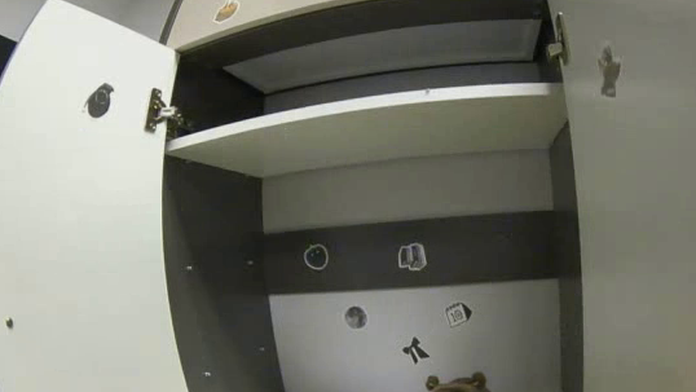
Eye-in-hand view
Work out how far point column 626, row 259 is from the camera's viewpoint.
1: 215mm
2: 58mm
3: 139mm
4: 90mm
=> 1
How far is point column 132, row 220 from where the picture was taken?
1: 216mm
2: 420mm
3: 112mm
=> 2
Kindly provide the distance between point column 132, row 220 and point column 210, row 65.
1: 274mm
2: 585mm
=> 1
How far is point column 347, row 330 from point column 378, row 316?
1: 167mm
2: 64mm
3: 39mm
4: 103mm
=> 2
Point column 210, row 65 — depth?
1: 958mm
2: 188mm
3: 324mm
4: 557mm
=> 4
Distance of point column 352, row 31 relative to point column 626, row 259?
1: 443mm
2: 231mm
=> 1
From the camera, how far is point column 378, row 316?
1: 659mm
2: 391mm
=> 1
